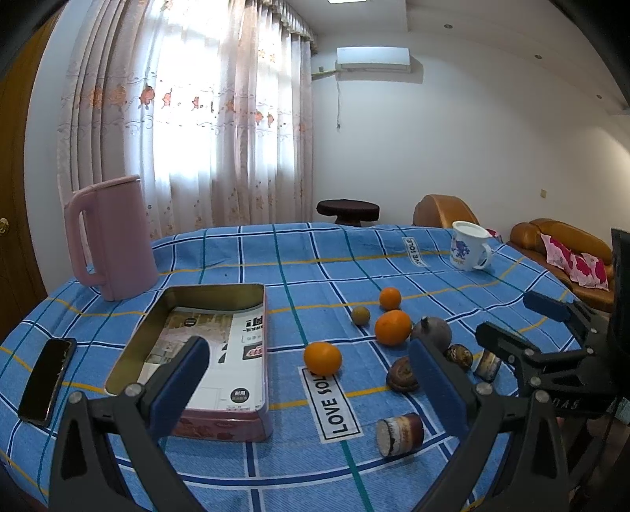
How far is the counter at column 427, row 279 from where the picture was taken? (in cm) 43.7 cm
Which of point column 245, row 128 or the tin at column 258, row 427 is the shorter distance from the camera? the tin at column 258, row 427
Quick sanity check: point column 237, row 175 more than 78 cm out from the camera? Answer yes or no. yes
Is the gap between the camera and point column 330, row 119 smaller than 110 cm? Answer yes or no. no
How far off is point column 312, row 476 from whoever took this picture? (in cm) 13.2 cm
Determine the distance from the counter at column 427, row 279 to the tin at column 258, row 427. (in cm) 40.8 cm
